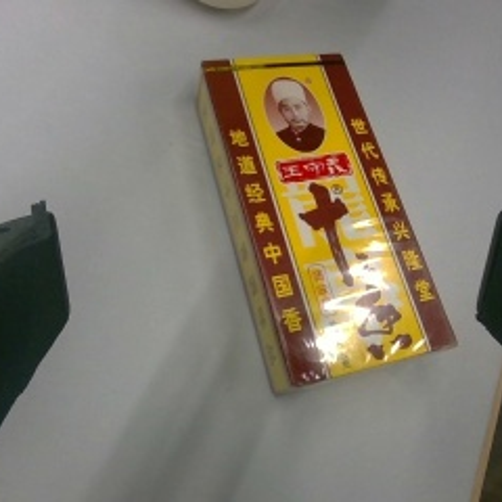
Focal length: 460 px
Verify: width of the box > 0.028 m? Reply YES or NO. YES
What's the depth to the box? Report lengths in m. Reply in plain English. About 0.141 m from the camera.
